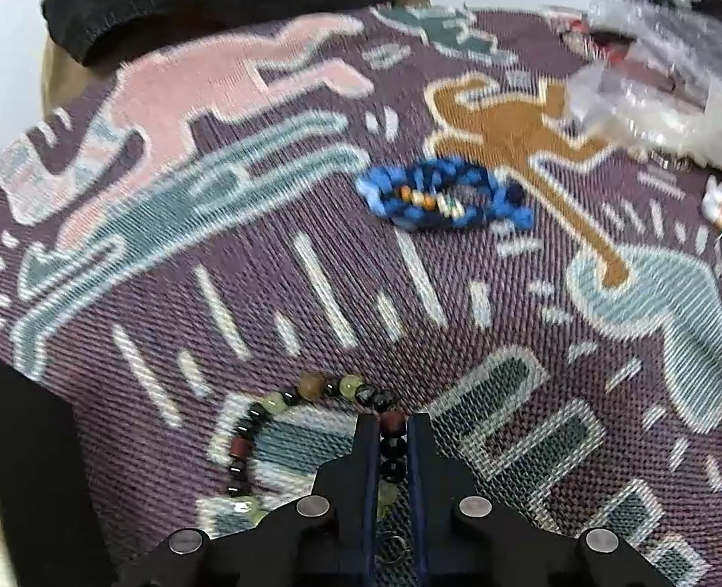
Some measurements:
Judging by eye, the spot at (424, 421) is 0.111 m from the camera.
The camera is separated from the spot at (430, 497) by 0.077 m.
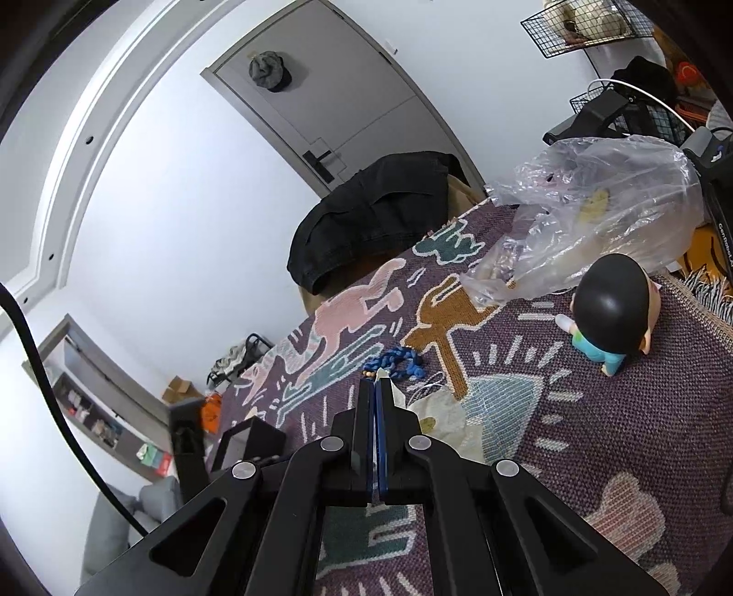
Judging by eye, the spot at (454, 140) is 1.421 m from the camera.
The camera is separated from the spot at (434, 543) by 0.049 m.
